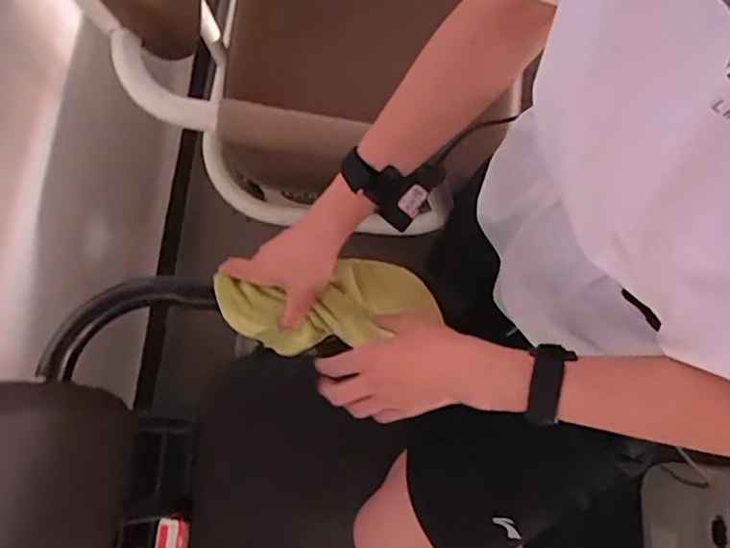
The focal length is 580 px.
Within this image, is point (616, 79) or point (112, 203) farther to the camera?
point (112, 203)

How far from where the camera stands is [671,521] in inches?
39.03

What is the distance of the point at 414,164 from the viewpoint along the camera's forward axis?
521 mm

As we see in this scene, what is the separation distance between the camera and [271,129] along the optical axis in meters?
0.69

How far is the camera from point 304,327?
1.990 ft

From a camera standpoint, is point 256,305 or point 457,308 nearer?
point 256,305

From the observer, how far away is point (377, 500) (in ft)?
2.29

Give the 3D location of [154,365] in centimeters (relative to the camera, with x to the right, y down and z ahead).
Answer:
(-51.2, 22.3, 140.6)

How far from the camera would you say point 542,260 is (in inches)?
22.29

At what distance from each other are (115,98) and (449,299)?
792 millimetres

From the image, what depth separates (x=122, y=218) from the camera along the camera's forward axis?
1283mm

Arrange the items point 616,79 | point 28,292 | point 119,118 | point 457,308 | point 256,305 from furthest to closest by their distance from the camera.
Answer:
1. point 119,118
2. point 28,292
3. point 457,308
4. point 256,305
5. point 616,79

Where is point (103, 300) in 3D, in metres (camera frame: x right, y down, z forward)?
(-0.269, 0.027, 0.596)

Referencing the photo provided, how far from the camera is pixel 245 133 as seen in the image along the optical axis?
0.69m

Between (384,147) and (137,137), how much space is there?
2.916ft

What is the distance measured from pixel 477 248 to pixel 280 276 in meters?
0.34

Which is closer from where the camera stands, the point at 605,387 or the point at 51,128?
the point at 605,387

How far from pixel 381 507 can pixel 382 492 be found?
16 millimetres

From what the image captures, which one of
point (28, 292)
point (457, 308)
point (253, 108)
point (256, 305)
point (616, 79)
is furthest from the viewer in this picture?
point (28, 292)

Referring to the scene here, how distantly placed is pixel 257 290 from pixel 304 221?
9.3cm

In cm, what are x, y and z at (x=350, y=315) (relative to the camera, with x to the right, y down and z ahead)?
(-1.5, 4.3, 59.2)

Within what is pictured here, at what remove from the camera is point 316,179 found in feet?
3.20

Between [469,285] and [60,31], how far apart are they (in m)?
0.78
